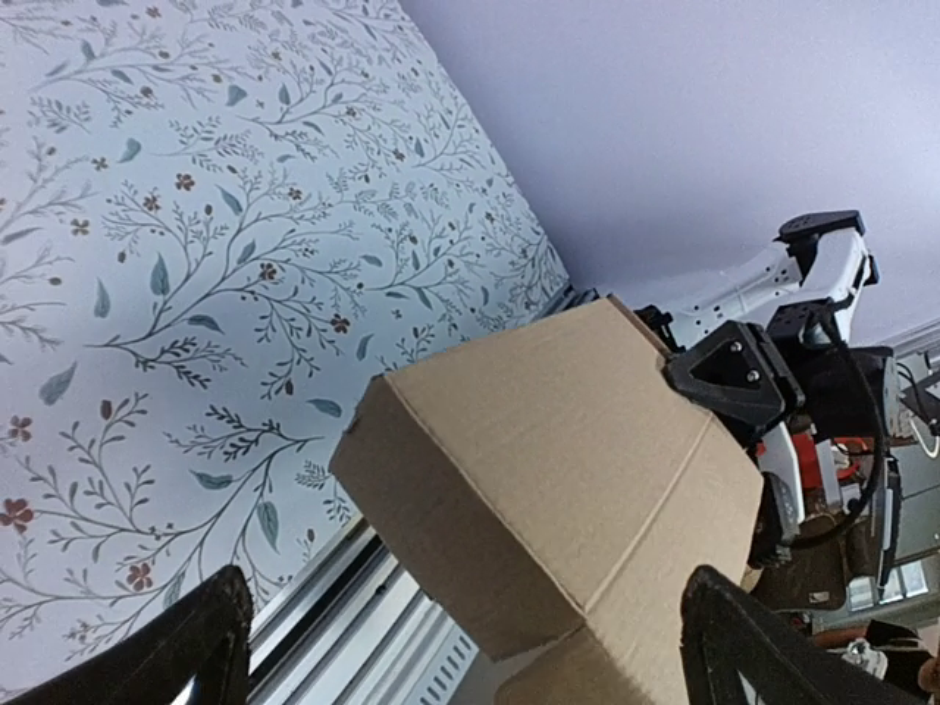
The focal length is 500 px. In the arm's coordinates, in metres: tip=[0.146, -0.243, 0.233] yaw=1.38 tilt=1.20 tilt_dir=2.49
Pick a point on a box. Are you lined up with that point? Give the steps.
Box: at (552, 492)
Spot straight below the gripper: (155, 579)
Gap right in the picture: about 0.049 m
Gap up in the picture: about 0.035 m
Picture right, in the arm's axes = (cos(yaw), sin(yaw)) = (cos(1.38), sin(1.38)) = (0.190, 0.982)
Picture up, in the arm's axes = (-sin(yaw), cos(yaw)) = (-0.982, 0.190)
Move = gap right * picture right + gap up * picture up = 0.049 * (0.190, 0.982) + 0.035 * (-0.982, 0.190) = (-0.025, 0.055) m
New position = tip + move = (0.146, -0.243) + (-0.025, 0.055) = (0.121, -0.188) m
Distance to move = sqrt((-0.025)^2 + 0.055^2) = 0.060 m
Lined up (within 0.02 m)? 0.060 >= 0.02, so no
